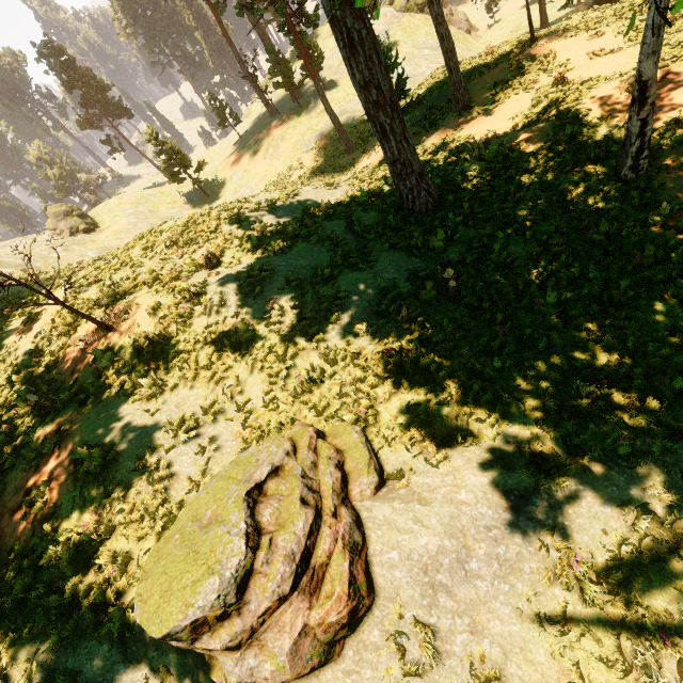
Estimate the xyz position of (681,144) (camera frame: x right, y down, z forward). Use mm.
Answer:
(9106, -5275, 9148)

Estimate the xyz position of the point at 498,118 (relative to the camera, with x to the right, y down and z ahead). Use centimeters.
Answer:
(721, -1020, 1565)

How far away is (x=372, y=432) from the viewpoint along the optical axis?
6703mm

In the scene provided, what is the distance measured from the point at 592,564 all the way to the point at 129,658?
23.1ft

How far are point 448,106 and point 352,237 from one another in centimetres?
1418

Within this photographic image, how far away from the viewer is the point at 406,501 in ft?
17.3

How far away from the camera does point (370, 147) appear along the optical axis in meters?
29.0

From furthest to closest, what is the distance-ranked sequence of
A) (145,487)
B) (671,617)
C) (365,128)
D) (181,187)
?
(181,187), (365,128), (145,487), (671,617)

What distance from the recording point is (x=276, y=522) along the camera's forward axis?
455cm

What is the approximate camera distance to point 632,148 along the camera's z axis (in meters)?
8.53

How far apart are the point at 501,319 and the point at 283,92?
56.0 meters

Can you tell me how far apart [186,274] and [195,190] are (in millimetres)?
39364

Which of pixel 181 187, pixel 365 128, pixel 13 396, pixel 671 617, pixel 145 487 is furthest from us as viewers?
pixel 181 187

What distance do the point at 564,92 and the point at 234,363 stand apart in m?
15.7

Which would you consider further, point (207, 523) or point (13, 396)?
point (13, 396)

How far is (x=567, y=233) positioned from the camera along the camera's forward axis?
8.80m

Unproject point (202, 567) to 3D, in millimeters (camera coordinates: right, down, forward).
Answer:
(-1602, 2596, 3928)

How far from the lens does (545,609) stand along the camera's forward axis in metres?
4.80

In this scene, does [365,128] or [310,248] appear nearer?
[310,248]

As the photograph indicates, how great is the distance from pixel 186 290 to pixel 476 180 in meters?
9.85

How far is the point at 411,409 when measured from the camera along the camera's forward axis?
677 centimetres

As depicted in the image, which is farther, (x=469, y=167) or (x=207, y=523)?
(x=469, y=167)

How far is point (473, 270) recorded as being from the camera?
29.7 ft
